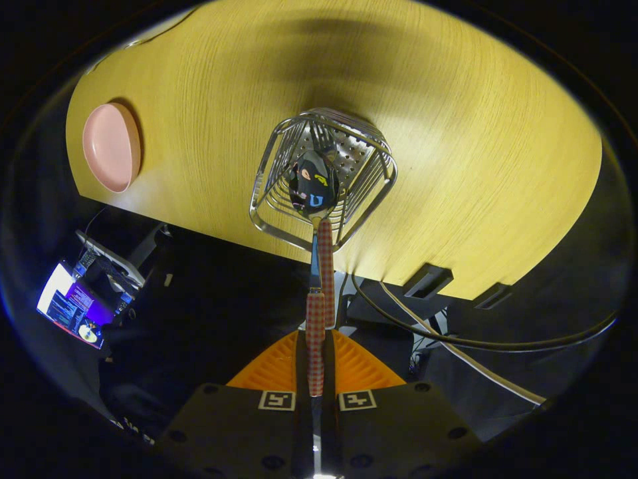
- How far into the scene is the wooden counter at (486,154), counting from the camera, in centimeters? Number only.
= 15.6
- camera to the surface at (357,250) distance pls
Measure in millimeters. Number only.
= 303
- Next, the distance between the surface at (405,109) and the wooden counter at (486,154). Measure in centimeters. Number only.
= 9.8
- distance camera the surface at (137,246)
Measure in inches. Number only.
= 37.3
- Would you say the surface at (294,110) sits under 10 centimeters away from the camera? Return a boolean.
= false
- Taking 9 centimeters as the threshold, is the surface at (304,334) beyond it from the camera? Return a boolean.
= true
